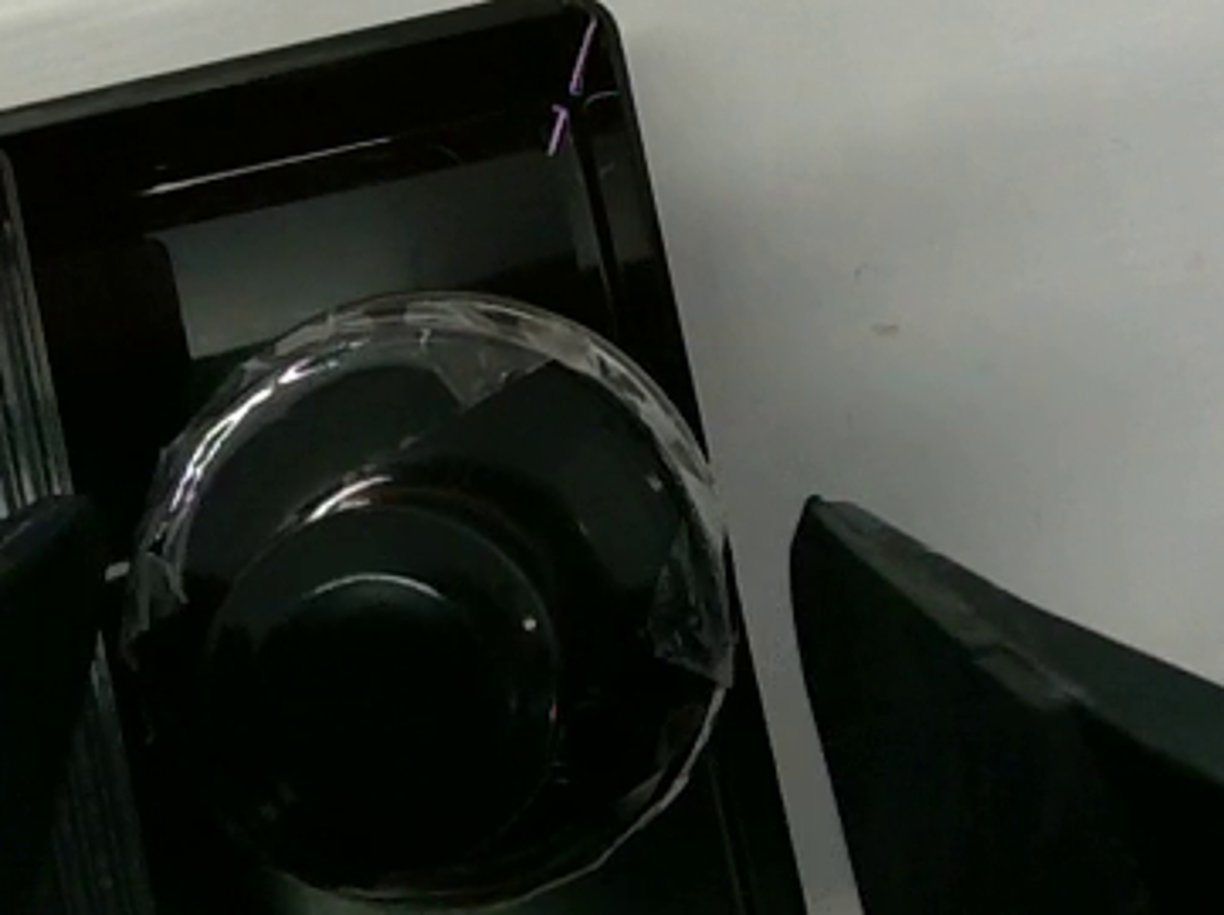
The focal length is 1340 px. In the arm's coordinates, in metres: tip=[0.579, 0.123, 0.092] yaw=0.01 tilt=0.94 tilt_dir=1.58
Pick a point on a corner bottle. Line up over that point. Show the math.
Corner bottle: pixel (425, 669)
Spot straight below the gripper: (439, 527)
Gap right in the image ~ 0.000 m
Gap up in the image ~ -0.007 m
Image right, in the arm's axes = (cos(yaw), sin(yaw)) = (cos(0.01), sin(0.01)) = (1.000, 0.010)
Image up, in the arm's axes = (-sin(yaw), cos(yaw)) = (-0.010, 1.000)
Move = gap right * image right + gap up * image up = 0.000 * (1.000, 0.010) + (-0.007) * (-0.010, 1.000) = (0.000, -0.007) m
Target = tip + move = (0.579, 0.123) + (0.000, -0.007) = (0.579, 0.116) m
Distance to move = sqrt(0.000**2 + (-0.007)**2) = 0.007 m
Lined up before moving (within 0.02 m)? 0.007 < 0.02, so yes
